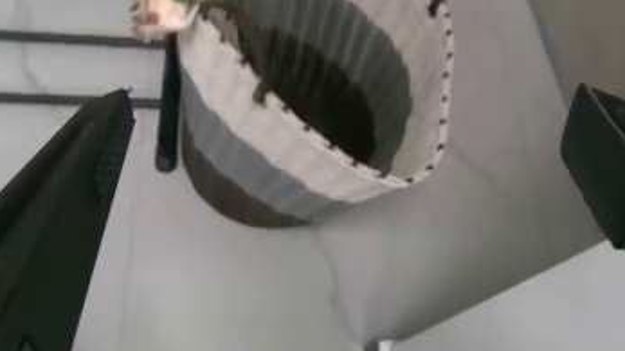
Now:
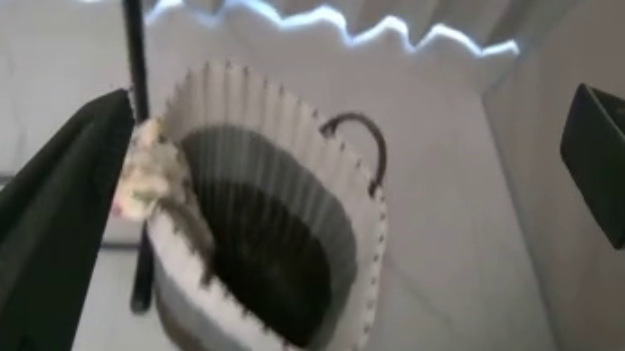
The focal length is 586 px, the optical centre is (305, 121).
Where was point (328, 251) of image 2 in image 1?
[372, 96]
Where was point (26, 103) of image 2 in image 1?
out of view
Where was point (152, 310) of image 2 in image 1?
[179, 167]
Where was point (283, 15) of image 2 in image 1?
out of view
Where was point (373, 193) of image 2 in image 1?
[435, 11]
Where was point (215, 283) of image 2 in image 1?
[272, 98]
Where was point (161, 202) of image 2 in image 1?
[202, 9]
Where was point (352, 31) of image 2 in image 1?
out of view
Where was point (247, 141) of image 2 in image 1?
out of view
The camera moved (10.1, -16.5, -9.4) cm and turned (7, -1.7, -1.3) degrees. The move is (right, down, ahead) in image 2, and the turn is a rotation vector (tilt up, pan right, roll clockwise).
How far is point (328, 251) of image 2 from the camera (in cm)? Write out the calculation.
Same point in image 1: (372, 96)
Lens distortion: small
With the camera's turn undone = (372, 96) rotated by (-7, 1.7, 1.3) degrees = (390, 169)
Parallax in y = 169 - 251 = -82 px
Pixels from centre = 169 - 121 = 48 px
Depth = (focal length * move down - pixels from centre * move ahead) / parallax = (586 * (-16.5) - 48 * (-9.4)) / (-82) = (-9669 - (-451.2)) / (-82) = -9217.8 / (-82) = 112.4 cm
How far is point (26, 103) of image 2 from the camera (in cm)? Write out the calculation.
Same point in image 1: out of view, so can't triangulate
Depth: about 140.3 cm
